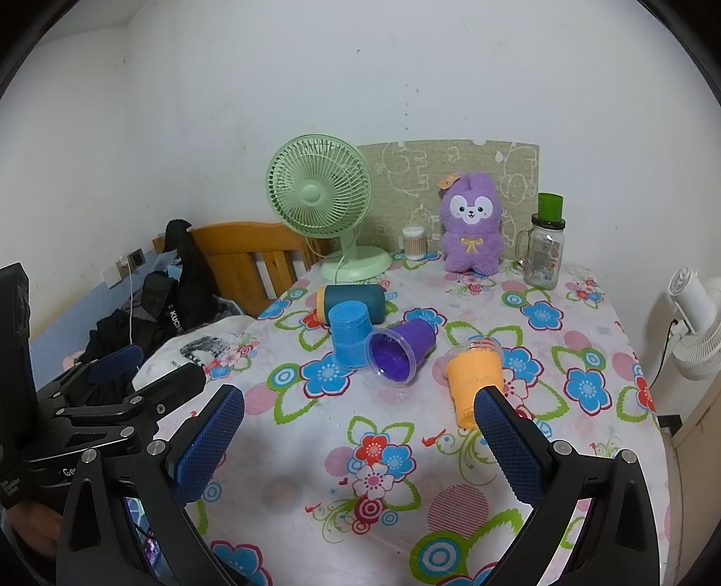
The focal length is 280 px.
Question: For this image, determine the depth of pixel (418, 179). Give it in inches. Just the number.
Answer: 23.5

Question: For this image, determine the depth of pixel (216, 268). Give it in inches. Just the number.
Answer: 39.0

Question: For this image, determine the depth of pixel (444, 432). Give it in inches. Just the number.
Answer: 11.0

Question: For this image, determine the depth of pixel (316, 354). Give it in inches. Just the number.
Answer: 16.9

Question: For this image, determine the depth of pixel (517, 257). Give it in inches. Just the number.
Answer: 23.4

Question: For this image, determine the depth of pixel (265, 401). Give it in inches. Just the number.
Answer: 14.0

